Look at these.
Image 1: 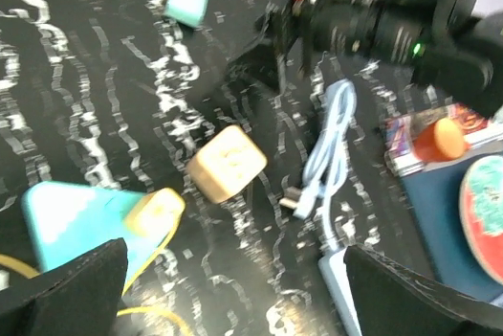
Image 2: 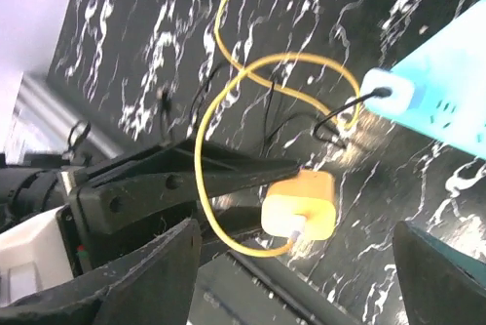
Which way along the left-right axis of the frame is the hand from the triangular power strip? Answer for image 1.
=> right
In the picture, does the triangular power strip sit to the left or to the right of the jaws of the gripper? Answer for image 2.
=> right
